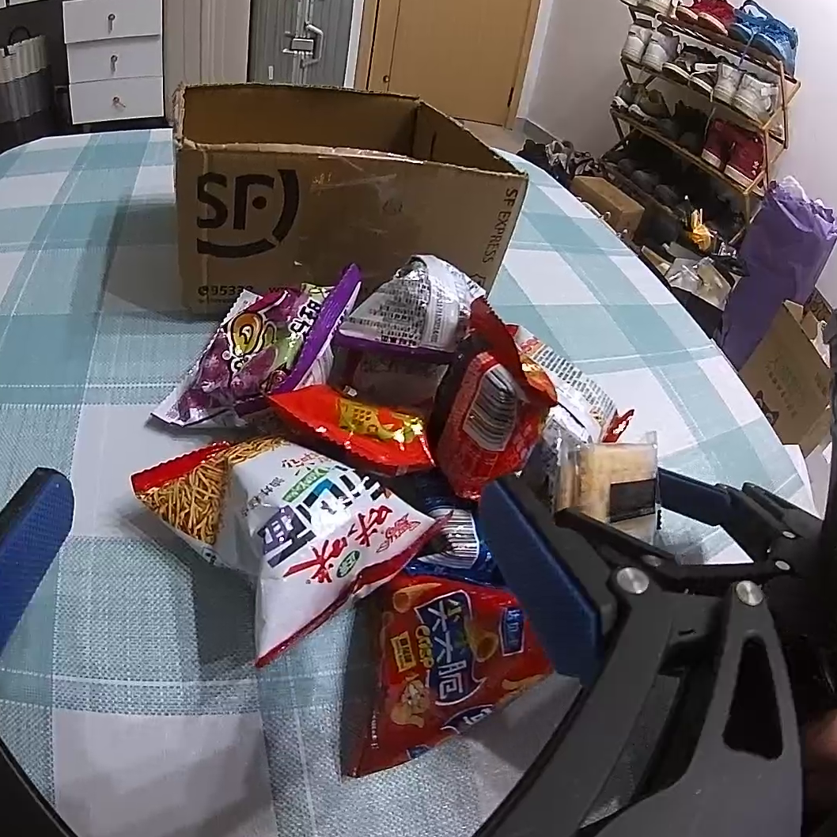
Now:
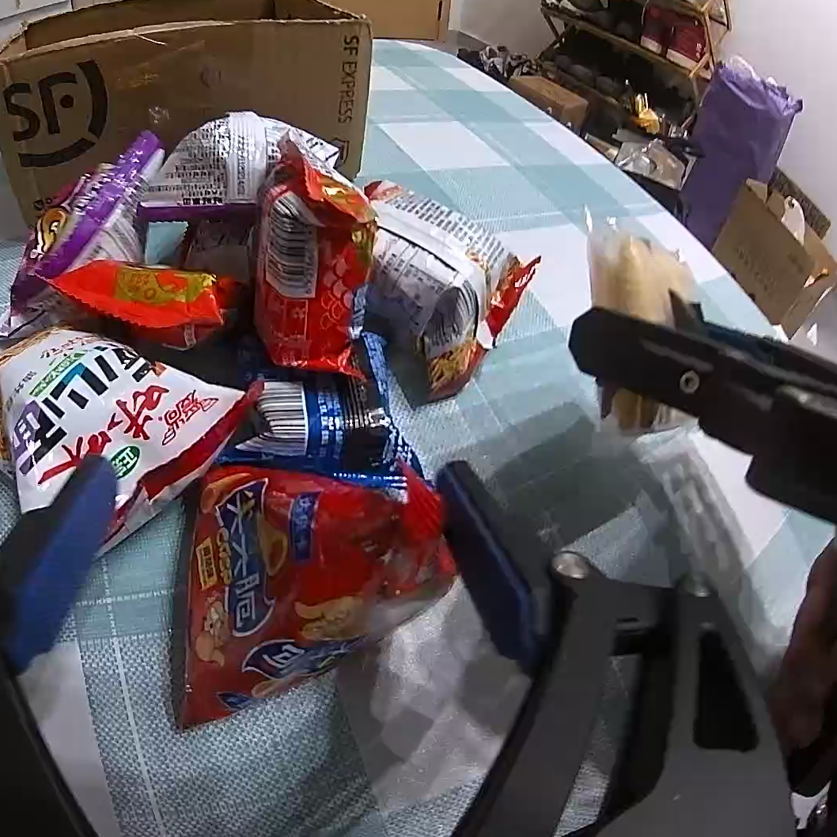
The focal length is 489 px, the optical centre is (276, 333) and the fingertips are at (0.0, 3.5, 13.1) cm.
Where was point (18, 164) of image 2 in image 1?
[194, 249]
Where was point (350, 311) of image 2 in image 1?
[522, 461]
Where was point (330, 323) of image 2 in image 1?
[506, 470]
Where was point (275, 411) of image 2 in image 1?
[455, 534]
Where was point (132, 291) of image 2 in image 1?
[355, 424]
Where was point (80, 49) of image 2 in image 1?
[283, 156]
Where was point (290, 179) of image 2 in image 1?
[494, 349]
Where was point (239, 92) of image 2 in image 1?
[413, 227]
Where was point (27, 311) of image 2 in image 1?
[207, 404]
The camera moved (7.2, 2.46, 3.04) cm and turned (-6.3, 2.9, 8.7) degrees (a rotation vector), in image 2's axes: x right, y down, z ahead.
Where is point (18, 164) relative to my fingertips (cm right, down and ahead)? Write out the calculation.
In image 1: (194, 249)
Lens distortion: too large to triangulate
Depth: about 22.6 cm
Right of the camera: about -13.9 cm
Down from the camera: about -9.1 cm
From the fingertips = (right, down, depth) - fingertips = (-13.9, -9.1, 22.6) - (0.0, 3.5, 13.1) = (-13.9, -12.6, 9.5) cm
Would the fingertips close on that exact spot? no
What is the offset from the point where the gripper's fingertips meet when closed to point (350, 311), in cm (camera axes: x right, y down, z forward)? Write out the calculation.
In image 1: (522, 461)
Lens distortion: too large to triangulate
Depth: about 15.4 cm
Right of the camera = (x - centre x) * depth / focal length = (350 - 276) * 15.4 / 489 = 2.3 cm
Down from the camera = (y - centre y) * depth / focal length = (311 - 333) * 15.4 / 489 = -0.7 cm
From the fingertips = (right, down, depth) - fingertips = (2.3, -0.7, 15.4) - (0.0, 3.5, 13.1) = (2.3, -4.2, 2.3) cm
Would the fingertips close on that exact spot? no
